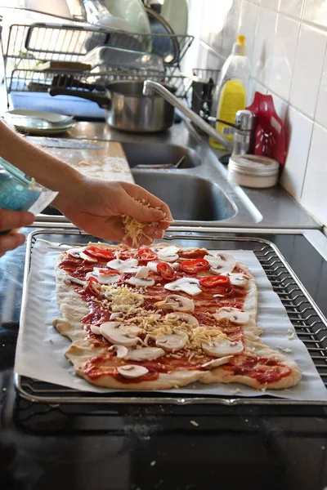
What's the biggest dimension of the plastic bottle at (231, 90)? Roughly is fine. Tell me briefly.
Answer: Maybe 24 cm.
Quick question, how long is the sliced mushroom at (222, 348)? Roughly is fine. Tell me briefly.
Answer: 6 cm or so.
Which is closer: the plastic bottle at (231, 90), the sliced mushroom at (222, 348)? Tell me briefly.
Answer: Should be the sliced mushroom.
